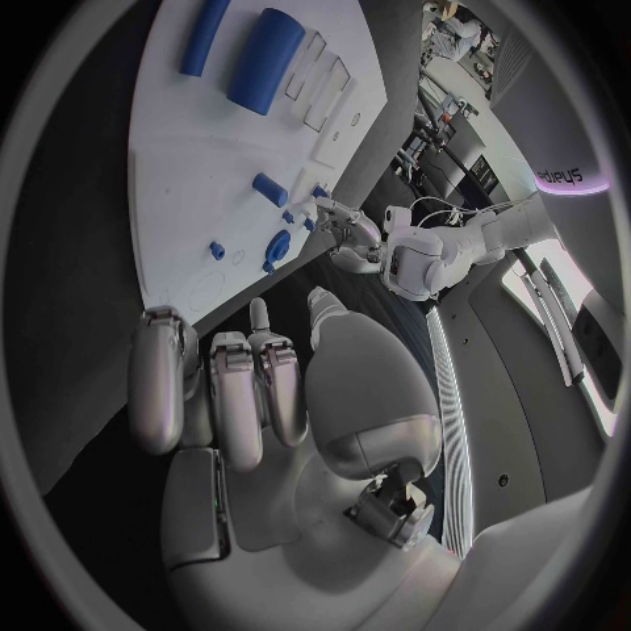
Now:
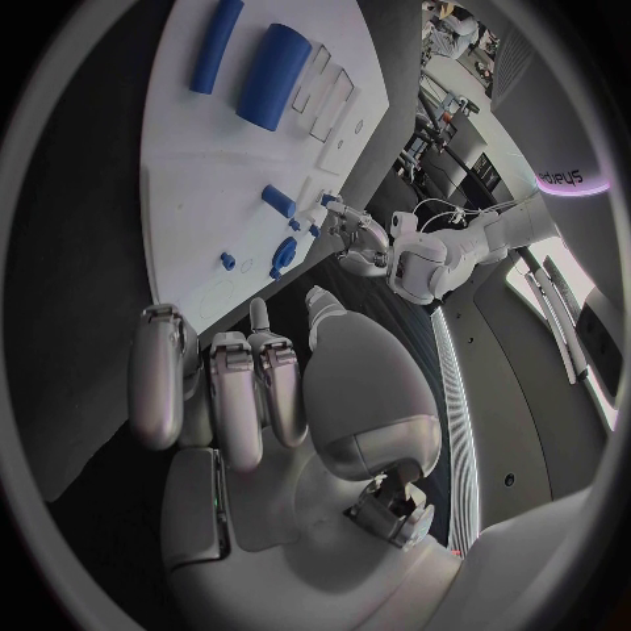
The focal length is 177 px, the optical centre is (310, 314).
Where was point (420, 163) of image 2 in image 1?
[418, 163]
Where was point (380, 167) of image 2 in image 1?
[377, 164]
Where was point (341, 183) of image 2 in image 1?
[336, 177]
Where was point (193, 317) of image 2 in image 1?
[183, 309]
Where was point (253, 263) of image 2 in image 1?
[245, 255]
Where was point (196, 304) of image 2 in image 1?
[186, 296]
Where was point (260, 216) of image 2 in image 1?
[252, 205]
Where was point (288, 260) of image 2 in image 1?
[282, 254]
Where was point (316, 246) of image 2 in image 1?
[311, 241]
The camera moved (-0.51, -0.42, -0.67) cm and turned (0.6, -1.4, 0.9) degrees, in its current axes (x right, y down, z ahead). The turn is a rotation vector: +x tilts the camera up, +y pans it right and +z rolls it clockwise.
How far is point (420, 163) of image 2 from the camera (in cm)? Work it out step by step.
Match in image 1: (418, 163)
Lens distortion: too large to triangulate
Depth by eye ≈ 118.7 cm
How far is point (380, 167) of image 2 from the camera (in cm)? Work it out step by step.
Match in image 1: (377, 164)
Lens distortion: too large to triangulate
Depth by eye ≈ 51.6 cm
